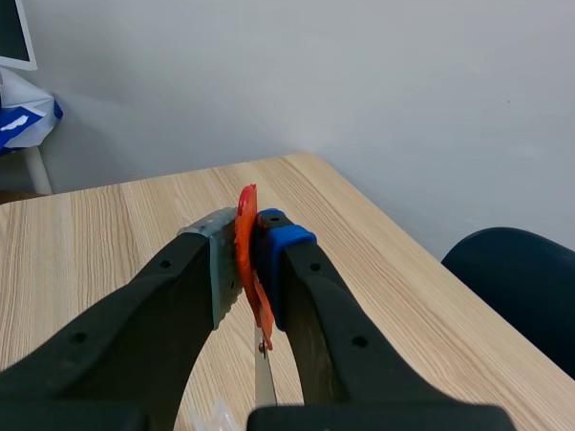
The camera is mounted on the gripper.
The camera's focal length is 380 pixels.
[request] How far off is the spot at (513, 284) from the spot at (167, 64)?
a: 70.1 cm b: 275.5 cm c: 138.9 cm d: 35.3 cm
[reply] a: 70.1 cm
[request] How far off is the spot at (108, 289) from whoever took this picture?
a: 12.5 cm b: 47.0 cm c: 6.5 cm d: 24.3 cm
[reply] b: 47.0 cm
[request] Any idea how far the spot at (123, 382) is from the spot at (552, 36)?
a: 470.1 cm b: 76.8 cm c: 257.0 cm d: 140.5 cm
[reply] b: 76.8 cm
